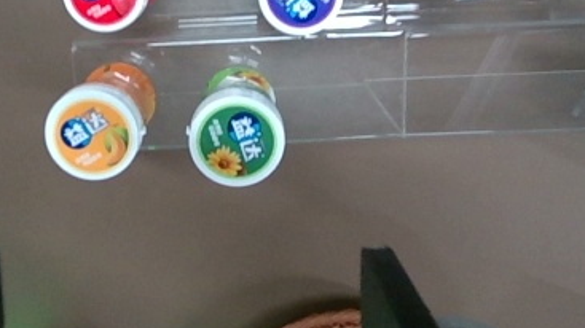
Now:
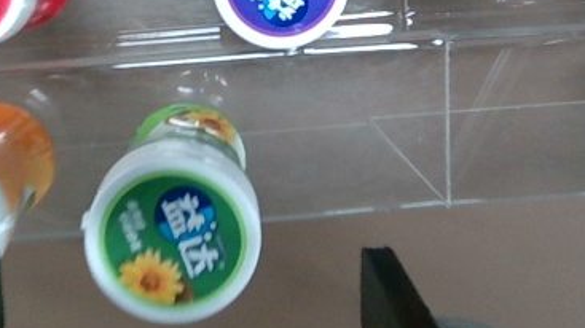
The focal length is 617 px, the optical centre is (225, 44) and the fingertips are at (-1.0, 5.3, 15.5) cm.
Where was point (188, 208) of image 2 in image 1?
[245, 124]
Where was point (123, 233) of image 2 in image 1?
[210, 136]
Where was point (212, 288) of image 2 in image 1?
[257, 168]
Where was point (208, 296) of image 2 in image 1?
[254, 172]
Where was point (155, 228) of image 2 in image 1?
[227, 134]
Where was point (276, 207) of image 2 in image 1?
[294, 134]
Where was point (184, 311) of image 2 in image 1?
[241, 179]
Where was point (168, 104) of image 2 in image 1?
[226, 66]
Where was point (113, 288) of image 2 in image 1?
[203, 166]
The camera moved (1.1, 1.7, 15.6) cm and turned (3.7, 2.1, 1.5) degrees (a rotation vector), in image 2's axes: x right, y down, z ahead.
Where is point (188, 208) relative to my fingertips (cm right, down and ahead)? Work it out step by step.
In image 1: (245, 124)
Lens distortion: small
Without the rotation = (245, 124) rotated by (-3.7, -2.1, -1.5) degrees = (225, 165)
Parallax in y = 165 - 208 = -43 px
Pixels from centre = 165 - 44 = 121 px
Depth = (focal length * move down - pixels from centre * move ahead) / parallax = (617 * 1.7 - 121 * 15.6) / (-43) = (1048.9 - 1887.6) / (-43) = -838.7 / (-43) = 19.5 cm
Right of the camera = (x - centre x) * depth / focal length = (188 - 225) * 19.5 / 617 = -1.2 cm
Down from the camera = (y - centre y) * depth / focal length = (208 - 44) * 19.5 / 617 = 5.2 cm
Offset = (right, down, depth) - fingertips = (-1.2, 5.2, 19.5) - (-1.0, 5.3, 15.5) = (-0.2, -0.1, 4.0) cm
Between the fingers? no
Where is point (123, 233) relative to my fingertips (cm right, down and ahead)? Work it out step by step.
In image 1: (210, 136)
Lens distortion: small
Without the rotation = (210, 136) rotated by (-3.7, -2.1, -1.5) degrees = (190, 178)
Parallax in x = 190 - 123 = 67 px
Pixels from centre = 190 - 225 = -35 px
Depth = (focal length * move right - pixels from centre * move ahead) / parallax = (617 * 1.1 - (-35) * 15.6) / 67 = (678.7 - (-546)) / 67 = 1224.7 / 67 = 18.3 cm
Right of the camera = (x - centre x) * depth / focal length = (123 - 225) * 18.3 / 617 = -3.0 cm
Down from the camera = (y - centre y) * depth / focal length = (233 - 44) * 18.3 / 617 = 5.6 cm
Offset = (right, down, depth) - fingertips = (-3.0, 5.6, 18.3) - (-1.0, 5.3, 15.5) = (-2.0, 0.3, 2.8) cm
Between the fingers? no
